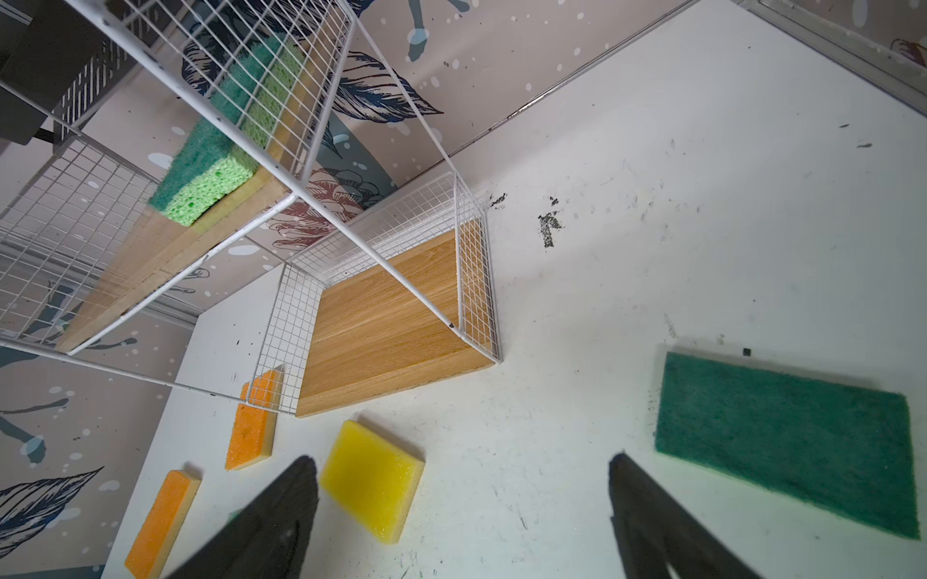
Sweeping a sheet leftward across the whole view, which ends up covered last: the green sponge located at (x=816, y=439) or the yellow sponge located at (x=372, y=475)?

The yellow sponge

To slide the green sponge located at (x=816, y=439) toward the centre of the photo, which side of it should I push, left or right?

Right

